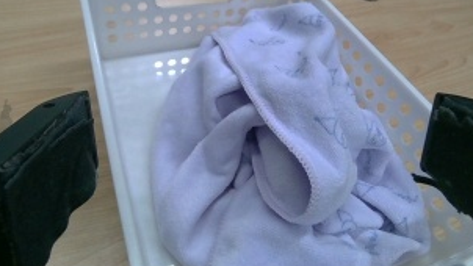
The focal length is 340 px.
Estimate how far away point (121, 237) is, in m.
0.222
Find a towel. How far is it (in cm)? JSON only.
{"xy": [287, 197], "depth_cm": 19.3}
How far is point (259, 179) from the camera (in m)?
0.212
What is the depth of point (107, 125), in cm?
18.4
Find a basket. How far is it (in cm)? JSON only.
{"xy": [144, 35], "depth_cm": 33.1}
